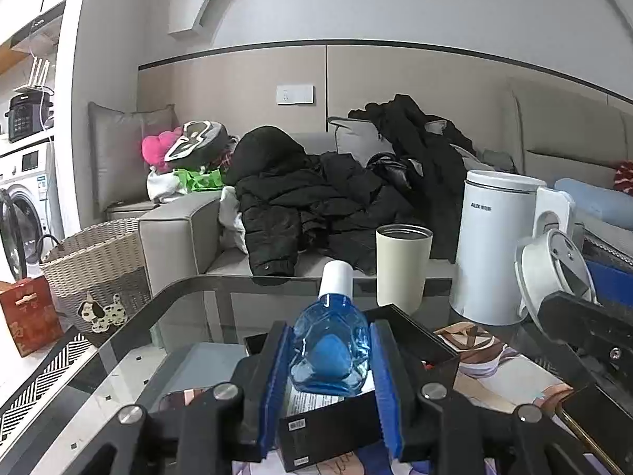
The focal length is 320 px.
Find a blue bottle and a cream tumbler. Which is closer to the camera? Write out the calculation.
Blue bottle: pixel (331, 332), depth ≈ 11.7 cm
Cream tumbler: pixel (404, 246), depth ≈ 44.0 cm
Compare the depths: 11.7 < 44.0
Closer to the camera: blue bottle
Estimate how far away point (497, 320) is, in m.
0.45
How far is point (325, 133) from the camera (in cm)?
140.3
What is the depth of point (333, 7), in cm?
128.5
